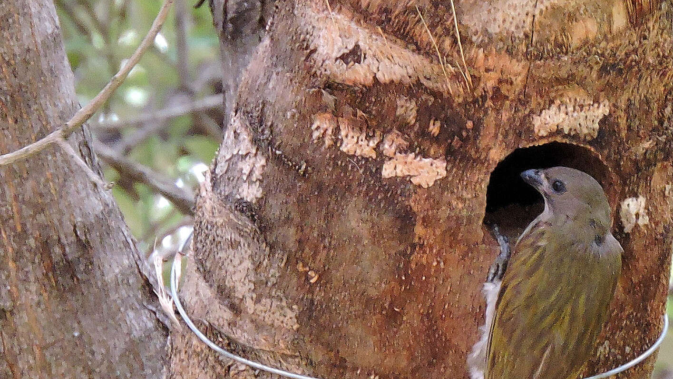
[request] How far does the bare branch at (x=164, y=113) lie from the point of view of this shot? Round it.
[reply] 87 centimeters
[request] Could you estimate how far point (x=608, y=265) is from the camera? Round it.
[reply] 60 centimeters
[request] Is point (x=0, y=321) nearer than 40 centimeters to the camera or not? Write 1 for yes and 0 for no.
[reply] 0
[request] Say how far point (x=0, y=321) is from the bare branch at (x=164, y=113). Round it.
[reply] 27 centimeters
[request] does point (x=609, y=232) sit further than 40 centimeters away from the lens
Write 1 for yes and 0 for no.
[reply] 1
